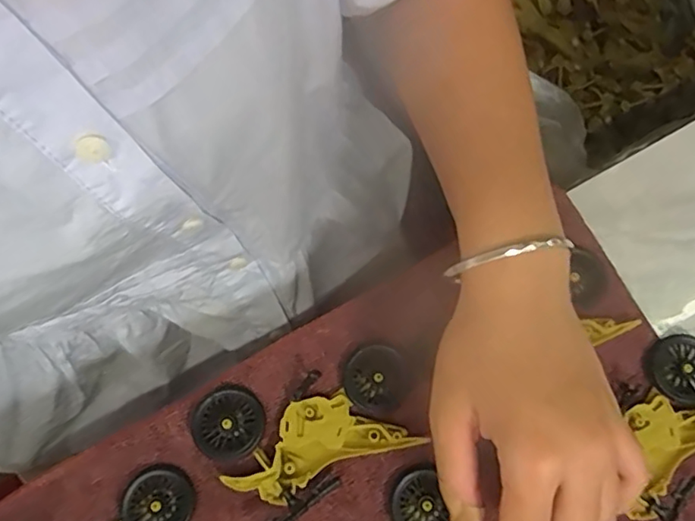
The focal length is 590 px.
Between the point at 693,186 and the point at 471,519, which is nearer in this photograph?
the point at 471,519

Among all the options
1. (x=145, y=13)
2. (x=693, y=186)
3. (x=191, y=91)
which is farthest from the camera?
(x=693, y=186)

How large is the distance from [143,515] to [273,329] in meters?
0.153

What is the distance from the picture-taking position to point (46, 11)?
7.10 inches

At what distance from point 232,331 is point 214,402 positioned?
101 millimetres

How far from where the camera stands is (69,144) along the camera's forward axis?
0.207 metres

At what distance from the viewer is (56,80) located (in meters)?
0.193

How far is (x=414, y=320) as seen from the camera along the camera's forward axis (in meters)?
0.313

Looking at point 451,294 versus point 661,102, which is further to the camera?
point 661,102

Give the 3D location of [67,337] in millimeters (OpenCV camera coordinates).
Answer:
(-173, 48, 368)

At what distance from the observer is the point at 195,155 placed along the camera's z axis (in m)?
0.241

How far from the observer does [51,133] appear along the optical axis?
7.95 inches

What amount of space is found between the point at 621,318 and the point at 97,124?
0.274 m

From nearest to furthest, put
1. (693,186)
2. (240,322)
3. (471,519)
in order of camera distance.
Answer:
(471,519) → (693,186) → (240,322)

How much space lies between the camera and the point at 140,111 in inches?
8.27

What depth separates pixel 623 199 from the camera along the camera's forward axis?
1.135 feet

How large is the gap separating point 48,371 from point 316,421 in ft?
0.621

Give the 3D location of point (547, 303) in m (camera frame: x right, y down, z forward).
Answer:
(0.083, 0.018, 0.238)

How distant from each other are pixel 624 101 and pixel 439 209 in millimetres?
380

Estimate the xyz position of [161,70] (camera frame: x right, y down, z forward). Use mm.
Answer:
(-62, -63, 203)

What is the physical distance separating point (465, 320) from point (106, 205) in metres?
0.149

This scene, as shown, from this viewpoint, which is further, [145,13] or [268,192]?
[268,192]

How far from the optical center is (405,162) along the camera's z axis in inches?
18.86
